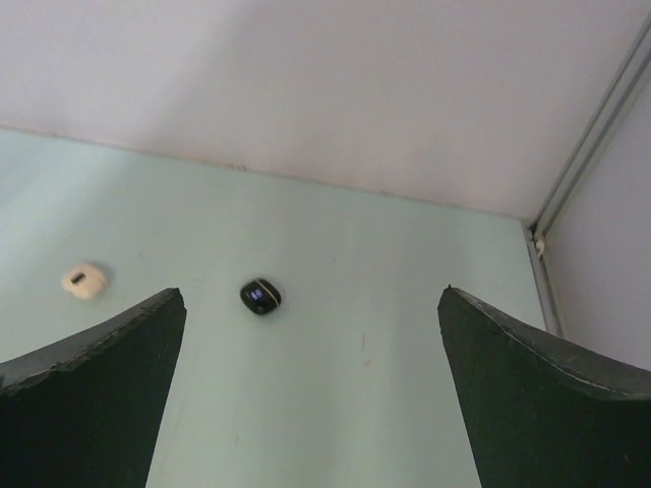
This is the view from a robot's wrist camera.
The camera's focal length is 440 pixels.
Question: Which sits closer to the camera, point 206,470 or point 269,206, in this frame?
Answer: Point 206,470.

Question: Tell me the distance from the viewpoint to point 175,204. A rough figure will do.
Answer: 716 mm.

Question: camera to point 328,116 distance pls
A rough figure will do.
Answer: 725 mm.

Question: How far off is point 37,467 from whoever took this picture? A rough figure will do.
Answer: 69 mm.

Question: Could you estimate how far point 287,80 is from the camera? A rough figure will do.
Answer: 696 mm.

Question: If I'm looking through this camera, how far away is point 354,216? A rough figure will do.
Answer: 737 mm.

